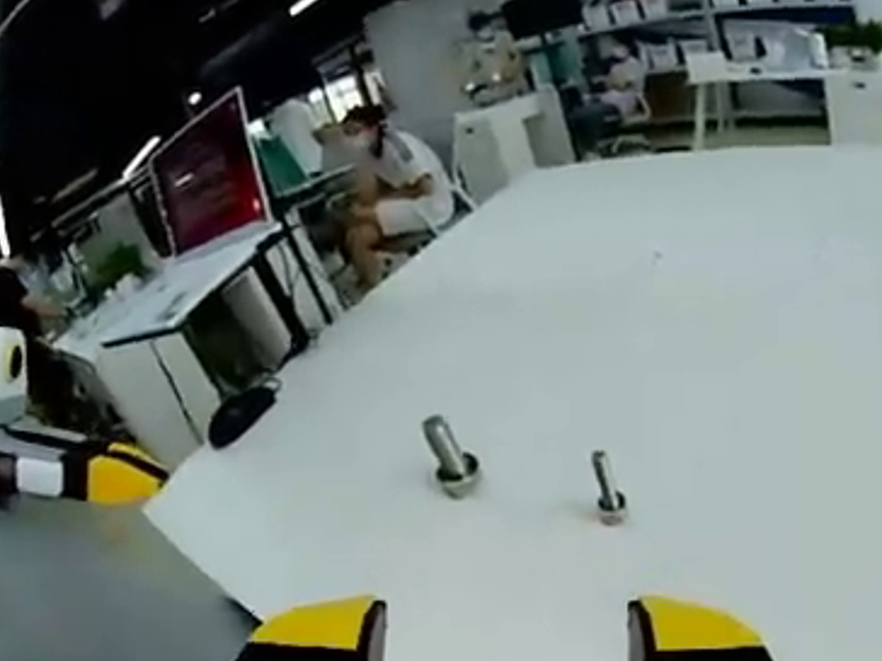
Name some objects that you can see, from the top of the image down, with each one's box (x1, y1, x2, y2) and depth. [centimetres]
white storage box: [642, 41, 681, 73], 508.9 cm
computer monitor: [150, 90, 271, 254], 79.2 cm
white desk: [53, 225, 337, 465], 202.7 cm
black computer mouse: [208, 385, 276, 448], 62.8 cm

